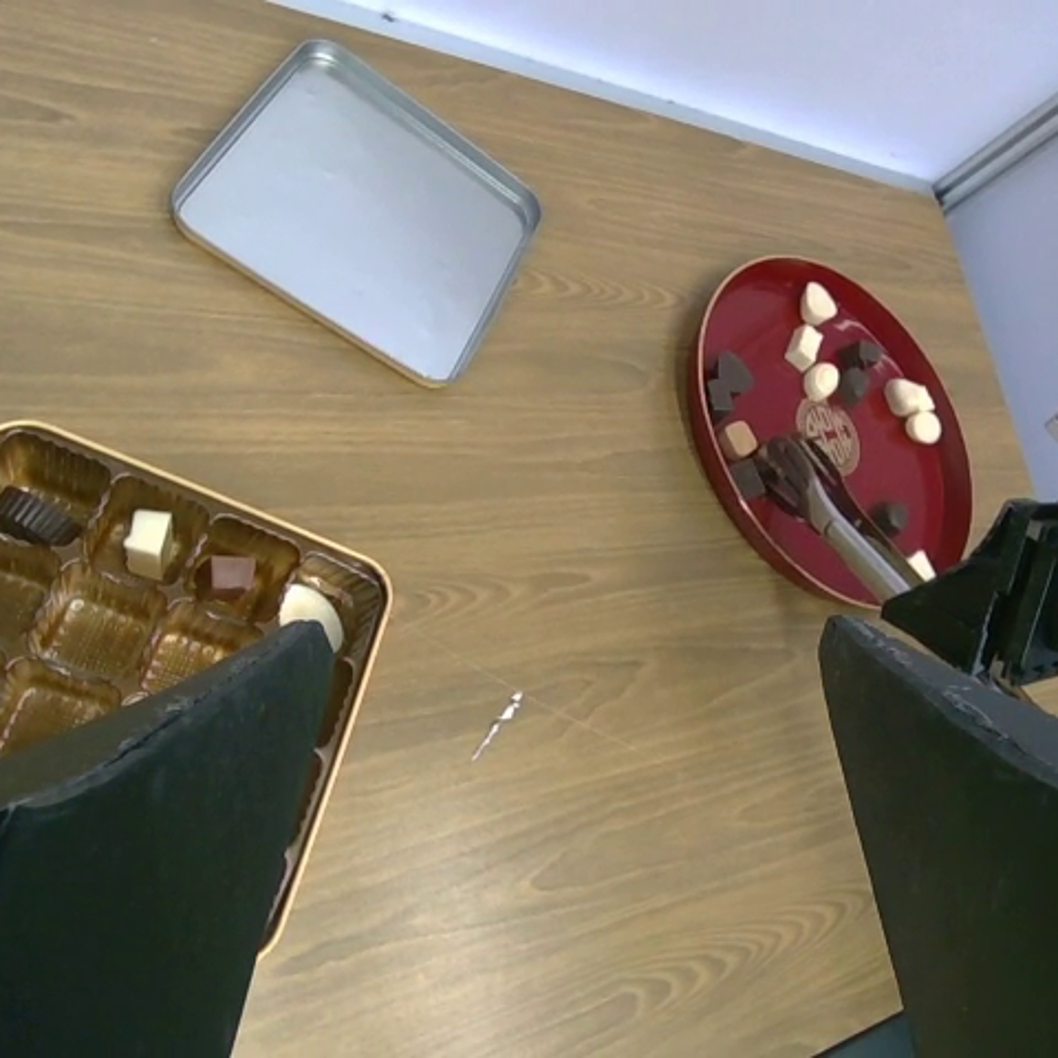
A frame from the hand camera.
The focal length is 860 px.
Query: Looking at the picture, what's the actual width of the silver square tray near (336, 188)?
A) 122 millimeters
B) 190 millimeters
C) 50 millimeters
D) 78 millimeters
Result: B) 190 millimeters
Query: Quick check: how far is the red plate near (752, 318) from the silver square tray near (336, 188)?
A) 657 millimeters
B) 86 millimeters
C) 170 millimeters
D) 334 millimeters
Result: D) 334 millimeters
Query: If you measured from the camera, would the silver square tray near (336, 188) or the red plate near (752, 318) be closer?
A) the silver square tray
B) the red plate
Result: A) the silver square tray
